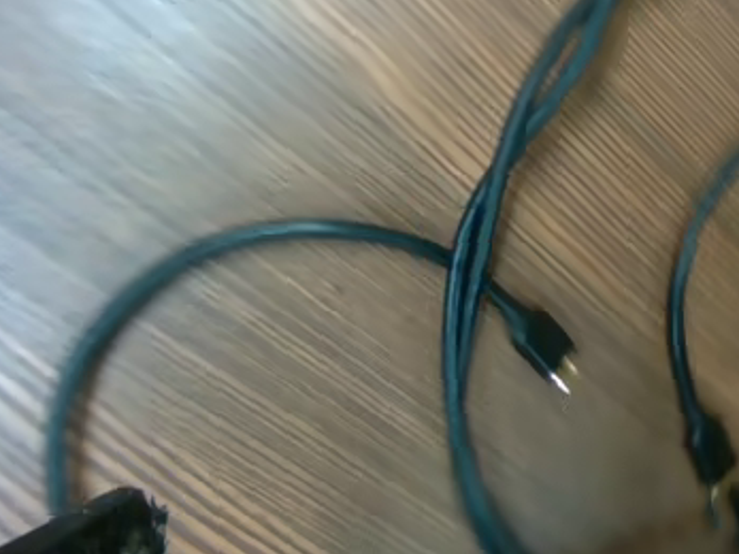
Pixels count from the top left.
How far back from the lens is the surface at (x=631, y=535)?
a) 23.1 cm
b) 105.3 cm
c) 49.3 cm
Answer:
a
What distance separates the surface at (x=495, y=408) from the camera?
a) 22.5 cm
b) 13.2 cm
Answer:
a
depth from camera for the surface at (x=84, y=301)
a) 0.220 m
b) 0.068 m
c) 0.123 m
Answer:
a
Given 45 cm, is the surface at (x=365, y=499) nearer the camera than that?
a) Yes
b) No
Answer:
a
